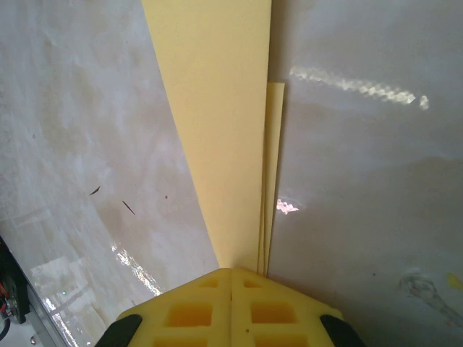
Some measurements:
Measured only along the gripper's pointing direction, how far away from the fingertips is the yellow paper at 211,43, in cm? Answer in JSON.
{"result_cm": 1.2}

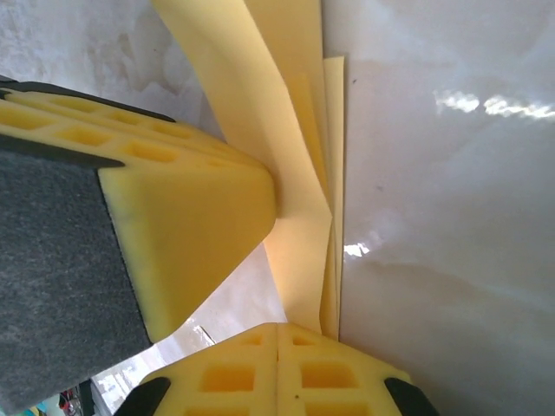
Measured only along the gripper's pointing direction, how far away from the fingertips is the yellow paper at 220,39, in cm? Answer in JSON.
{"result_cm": 1.4}

